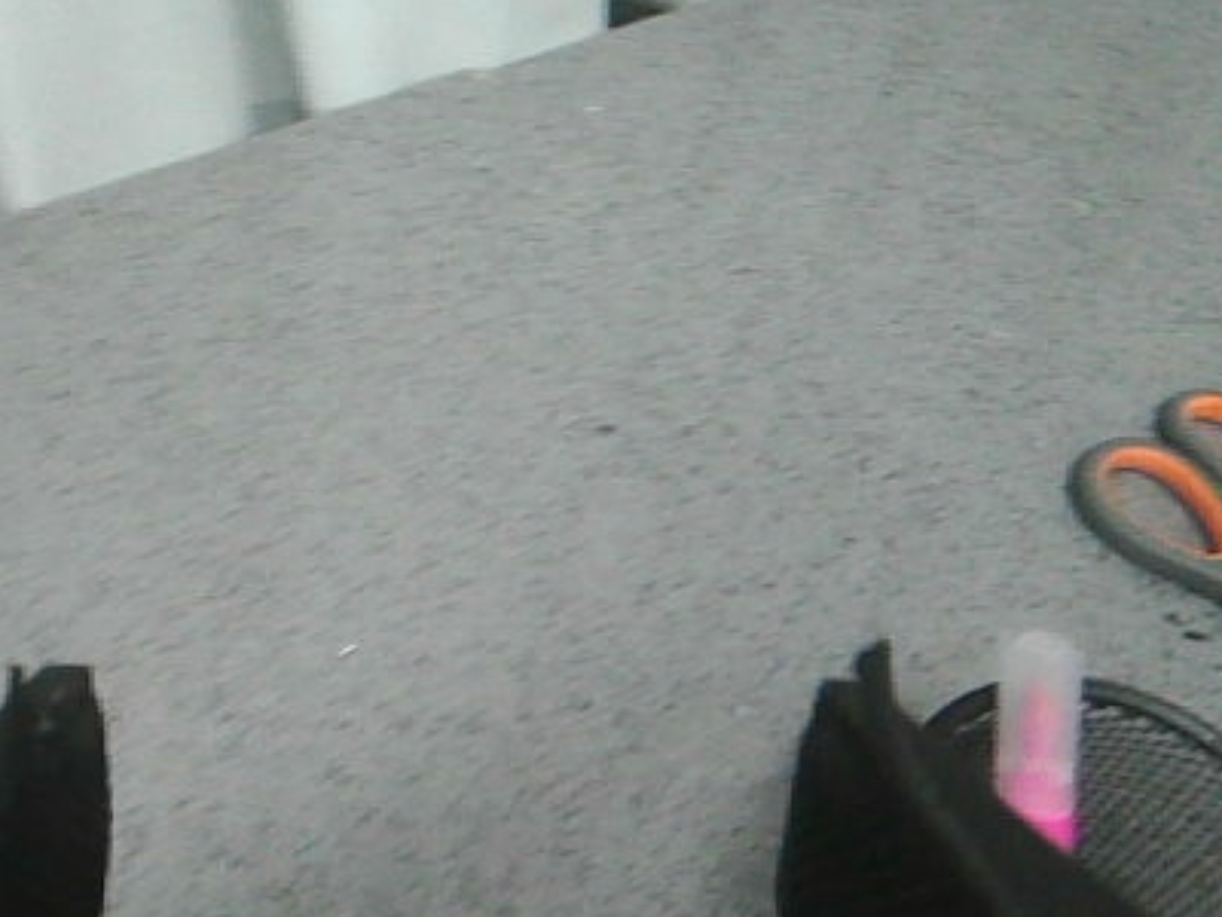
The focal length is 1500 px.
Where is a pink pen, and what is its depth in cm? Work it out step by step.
Position in the image: (1034, 762)
Edges: (997, 740), (1077, 743)
Size in pixels = √((1077 - 997)² + (743 - 740)²) = 80 px
Physical size ≈ 1.5 cm
Depth = focal length × physical size / size in pixels = 1500 × 1.5 / 80 = 28.1 cm
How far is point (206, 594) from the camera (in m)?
0.419
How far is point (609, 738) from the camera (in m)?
0.401
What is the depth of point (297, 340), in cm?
48.0
